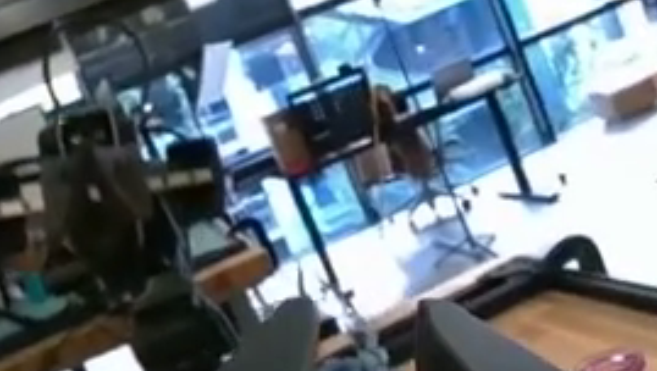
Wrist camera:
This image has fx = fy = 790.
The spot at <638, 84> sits 16 ft from the camera.
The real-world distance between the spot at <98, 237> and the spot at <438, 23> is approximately 14 ft.
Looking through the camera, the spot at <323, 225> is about 15 ft away.
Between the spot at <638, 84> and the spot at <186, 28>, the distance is 9 ft.
